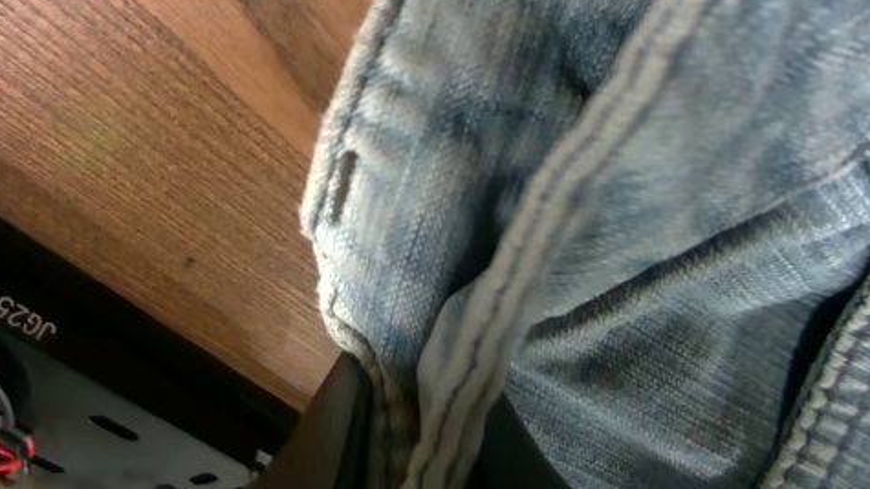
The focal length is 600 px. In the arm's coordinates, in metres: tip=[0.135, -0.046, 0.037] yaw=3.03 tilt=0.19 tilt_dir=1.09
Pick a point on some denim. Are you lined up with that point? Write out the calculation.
Denim: pixel (632, 229)
Where the gripper would land: (429, 164)
Gap right in the image ≈ 0.047 m
Gap up in the image ≈ -0.010 m
Image right, in the arm's axes = (cos(yaw), sin(yaw)) = (cos(3.03), sin(3.03)) = (-0.994, 0.111)
Image up, in the arm's axes = (-sin(yaw), cos(yaw)) = (-0.111, -0.994)
Move = gap right * image right + gap up * image up = 0.047 * (-0.994, 0.111) + (-0.010) * (-0.111, -0.994) = (-0.046, 0.015) m
Goal = tip + move = (0.135, -0.046) + (-0.046, 0.015) = (0.089, -0.031) m
Length of the move = sqrt((-0.046)^2 + 0.015^2) = 0.048 m
Lined up (within 0.02 m)? 0.048 >= 0.02, so no
